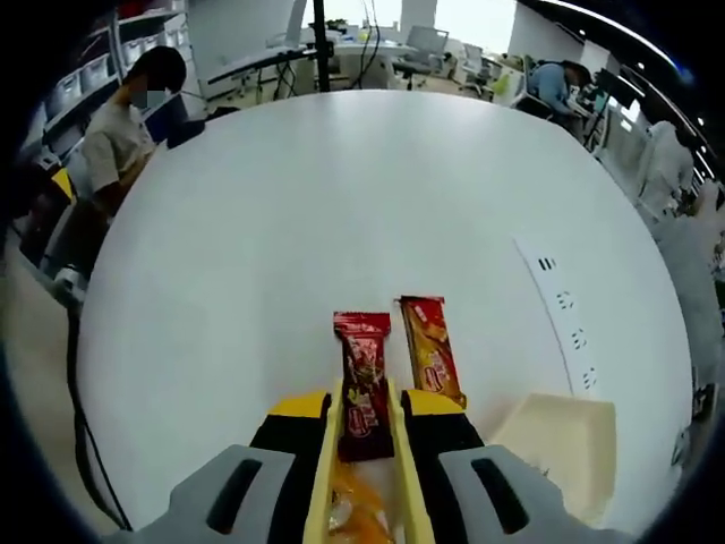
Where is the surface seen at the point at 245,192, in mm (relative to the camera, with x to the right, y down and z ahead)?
(-136, -98, 231)

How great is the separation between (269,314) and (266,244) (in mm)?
66

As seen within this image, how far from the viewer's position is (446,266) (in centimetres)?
18.9

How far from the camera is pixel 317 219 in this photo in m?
0.210

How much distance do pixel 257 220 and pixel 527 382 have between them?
0.275 m

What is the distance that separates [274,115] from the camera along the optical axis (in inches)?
13.46

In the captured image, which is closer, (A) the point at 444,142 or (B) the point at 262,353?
(B) the point at 262,353

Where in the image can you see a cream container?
[562,449]

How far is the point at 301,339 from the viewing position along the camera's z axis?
0.158 metres

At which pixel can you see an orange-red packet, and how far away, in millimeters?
(431,346), 144 millimeters

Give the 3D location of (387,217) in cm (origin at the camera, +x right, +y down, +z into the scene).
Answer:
(1.9, -5.7, 21.3)

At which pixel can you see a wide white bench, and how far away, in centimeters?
(341,205), 21.9 centimeters

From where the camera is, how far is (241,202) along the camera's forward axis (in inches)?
8.78

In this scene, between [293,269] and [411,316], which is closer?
[411,316]

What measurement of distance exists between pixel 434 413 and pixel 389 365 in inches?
2.98

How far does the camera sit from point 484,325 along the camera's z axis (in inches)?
6.52

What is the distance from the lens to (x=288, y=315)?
0.166 m

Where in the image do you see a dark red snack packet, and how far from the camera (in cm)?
(363, 381), 12.8 cm

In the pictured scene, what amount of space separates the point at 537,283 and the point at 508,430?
0.134m

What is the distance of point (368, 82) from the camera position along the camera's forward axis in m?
1.748

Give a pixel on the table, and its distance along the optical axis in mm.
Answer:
[282, 226], 206 mm

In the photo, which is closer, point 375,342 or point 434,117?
point 375,342
